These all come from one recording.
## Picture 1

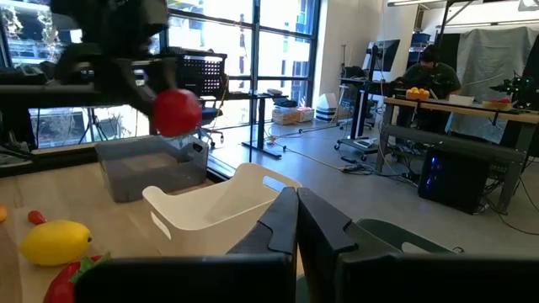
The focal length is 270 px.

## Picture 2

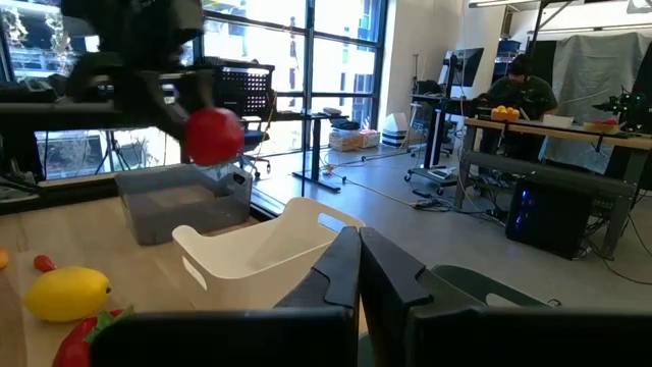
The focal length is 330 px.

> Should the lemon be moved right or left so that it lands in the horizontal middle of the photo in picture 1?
right
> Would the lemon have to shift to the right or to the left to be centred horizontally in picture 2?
right
